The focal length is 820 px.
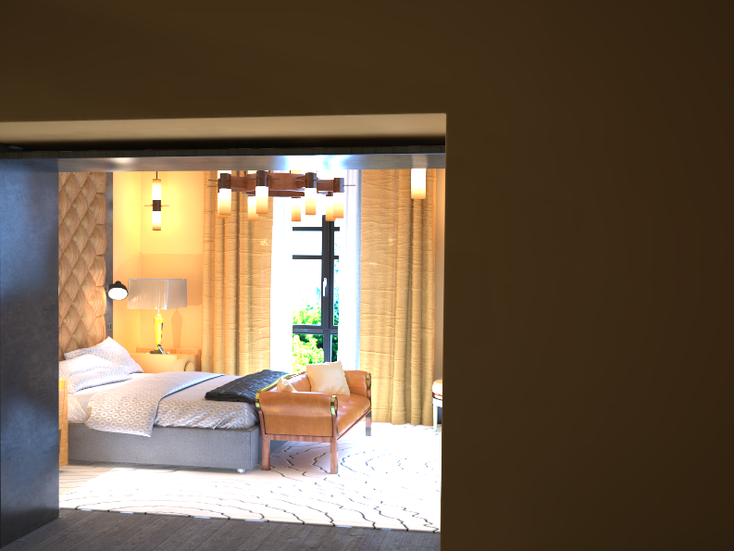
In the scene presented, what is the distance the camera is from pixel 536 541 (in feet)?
11.1

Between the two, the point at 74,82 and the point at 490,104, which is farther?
the point at 74,82

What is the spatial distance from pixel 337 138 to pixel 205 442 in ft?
9.69

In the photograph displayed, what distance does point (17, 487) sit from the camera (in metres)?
4.61

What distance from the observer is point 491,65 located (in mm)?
3427

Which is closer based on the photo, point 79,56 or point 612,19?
point 612,19

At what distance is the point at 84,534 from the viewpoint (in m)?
4.70

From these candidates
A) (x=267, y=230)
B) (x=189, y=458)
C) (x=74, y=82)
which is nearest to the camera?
(x=74, y=82)

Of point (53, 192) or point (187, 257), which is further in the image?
point (187, 257)

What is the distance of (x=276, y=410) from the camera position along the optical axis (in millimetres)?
6164

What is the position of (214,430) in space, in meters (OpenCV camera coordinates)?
(-1.14, 1.15, 6.11)

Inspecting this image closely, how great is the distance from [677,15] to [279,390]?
400cm

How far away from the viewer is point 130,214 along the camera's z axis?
8622 millimetres

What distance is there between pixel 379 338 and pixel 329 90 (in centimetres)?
492

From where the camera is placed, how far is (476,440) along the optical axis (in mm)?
3443

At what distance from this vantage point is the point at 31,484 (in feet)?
15.5

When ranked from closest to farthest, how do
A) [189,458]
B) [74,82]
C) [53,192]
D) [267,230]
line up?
1. [74,82]
2. [53,192]
3. [189,458]
4. [267,230]

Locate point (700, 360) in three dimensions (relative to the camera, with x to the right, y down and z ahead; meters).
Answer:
(1.34, 0.34, 3.28)

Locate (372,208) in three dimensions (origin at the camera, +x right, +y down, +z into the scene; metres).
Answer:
(0.06, -0.67, 8.24)

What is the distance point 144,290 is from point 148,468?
91.9 inches

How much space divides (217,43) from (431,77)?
0.96 m

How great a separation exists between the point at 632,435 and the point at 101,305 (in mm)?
5779

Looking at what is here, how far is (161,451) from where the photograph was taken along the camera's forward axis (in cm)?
619
